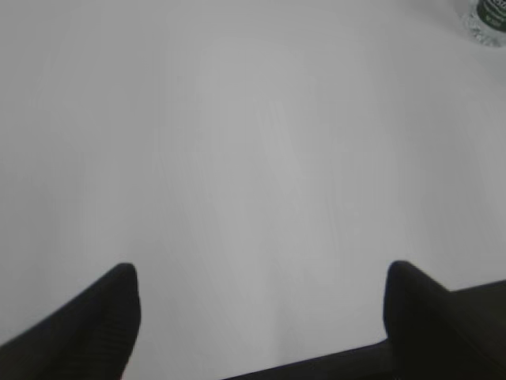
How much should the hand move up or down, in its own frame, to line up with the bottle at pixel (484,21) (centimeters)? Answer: Move 8.0 cm up.
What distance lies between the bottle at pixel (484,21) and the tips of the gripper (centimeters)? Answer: It measures 41.8 cm.
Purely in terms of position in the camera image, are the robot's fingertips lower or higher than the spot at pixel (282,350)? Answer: The robot's fingertips are higher in the camera image.
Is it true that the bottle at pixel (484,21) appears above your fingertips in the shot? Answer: Yes.
